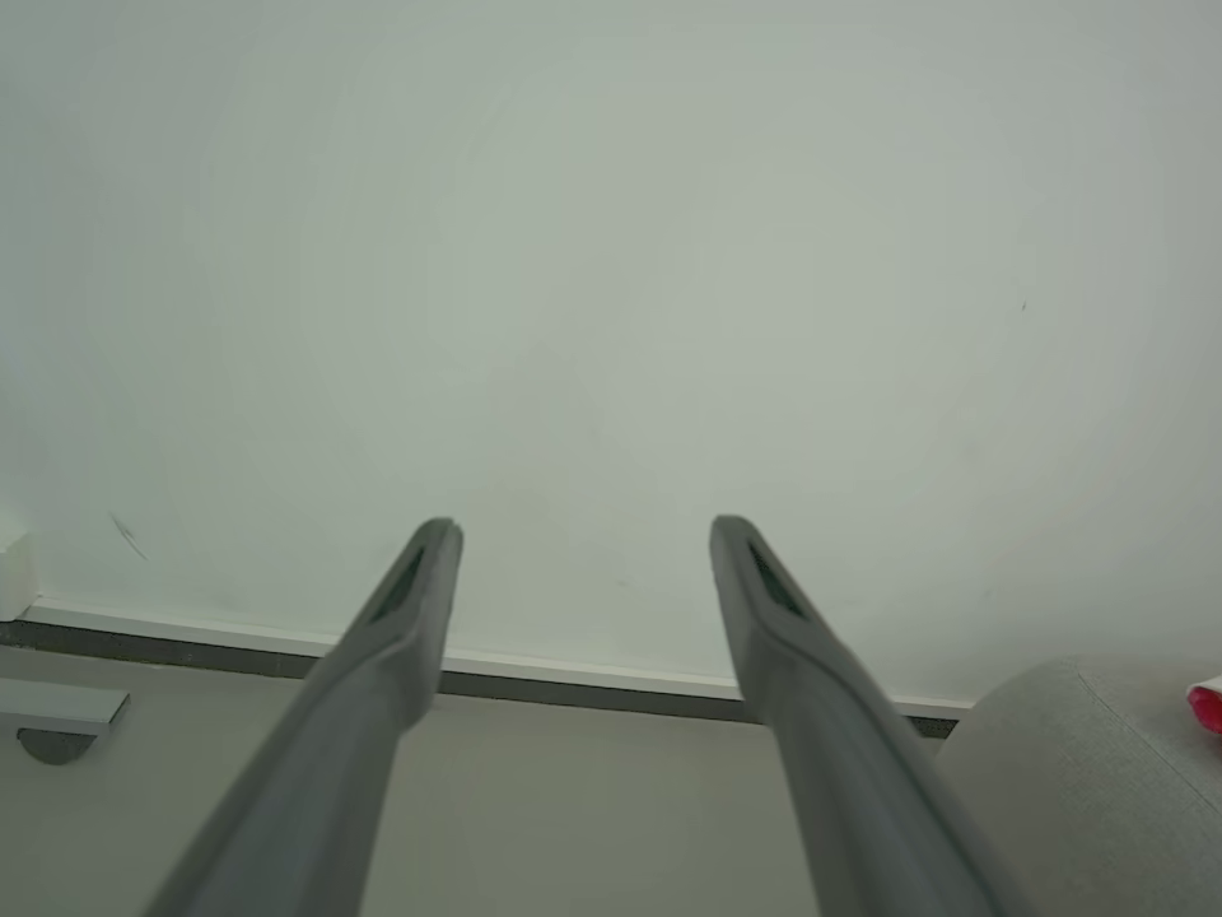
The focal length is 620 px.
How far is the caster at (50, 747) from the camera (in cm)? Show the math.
Actual span ≈ 6.0 cm
Endpoints: (20, 744), (85, 751)
Span in pixels = sqrt((85 - 20)^2 + (751 - 744)^2) = 65 px
Distance = focal length * actual span / span in pixels = 620 * 6.0 / 65 = 57.2 cm
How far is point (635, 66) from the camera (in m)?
0.503
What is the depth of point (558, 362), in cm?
61.0
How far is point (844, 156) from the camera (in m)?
0.545
